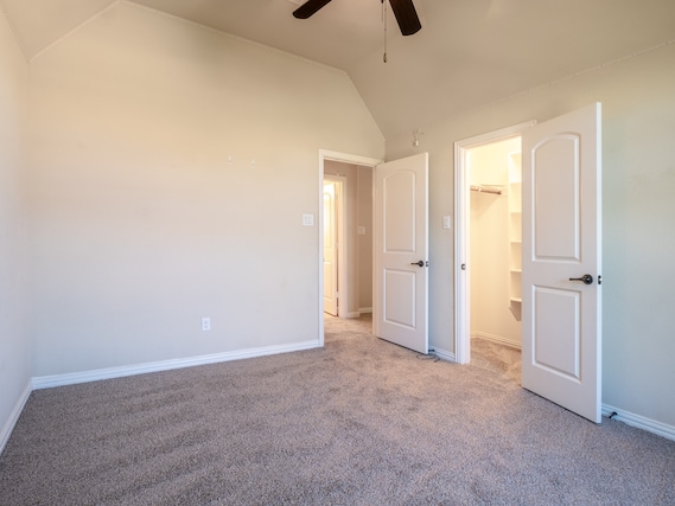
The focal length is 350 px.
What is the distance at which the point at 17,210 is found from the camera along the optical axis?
218 cm

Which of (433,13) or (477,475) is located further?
(433,13)

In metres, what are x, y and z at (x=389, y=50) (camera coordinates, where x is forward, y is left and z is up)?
(3.24, -0.47, 1.87)

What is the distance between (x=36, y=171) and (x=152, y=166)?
30.6 inches

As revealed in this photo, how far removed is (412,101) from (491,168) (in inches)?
50.3

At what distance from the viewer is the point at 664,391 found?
217 centimetres

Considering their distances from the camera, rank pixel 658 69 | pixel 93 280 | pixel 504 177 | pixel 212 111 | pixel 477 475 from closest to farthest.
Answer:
pixel 477 475 < pixel 658 69 < pixel 93 280 < pixel 212 111 < pixel 504 177

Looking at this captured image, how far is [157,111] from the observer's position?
2.87 m

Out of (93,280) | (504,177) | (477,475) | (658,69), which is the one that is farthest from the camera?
(504,177)

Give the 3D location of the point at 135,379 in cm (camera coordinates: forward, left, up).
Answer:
(270, 161, -101)

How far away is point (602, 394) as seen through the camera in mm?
2445

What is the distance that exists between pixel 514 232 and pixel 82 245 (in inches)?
162

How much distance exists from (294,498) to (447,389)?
1.60m

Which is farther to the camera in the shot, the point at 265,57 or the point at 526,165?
the point at 265,57

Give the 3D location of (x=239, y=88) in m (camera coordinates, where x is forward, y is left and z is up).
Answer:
(3.25, 0.93, 1.56)

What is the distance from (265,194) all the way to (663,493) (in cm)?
326

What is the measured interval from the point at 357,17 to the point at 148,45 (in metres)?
1.75

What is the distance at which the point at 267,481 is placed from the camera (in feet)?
5.24

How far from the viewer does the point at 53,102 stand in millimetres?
2504

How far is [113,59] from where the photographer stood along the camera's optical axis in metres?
2.70

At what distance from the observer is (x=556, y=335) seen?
2517 millimetres

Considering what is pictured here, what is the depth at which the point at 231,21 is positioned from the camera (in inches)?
118

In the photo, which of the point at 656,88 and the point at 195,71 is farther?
the point at 195,71
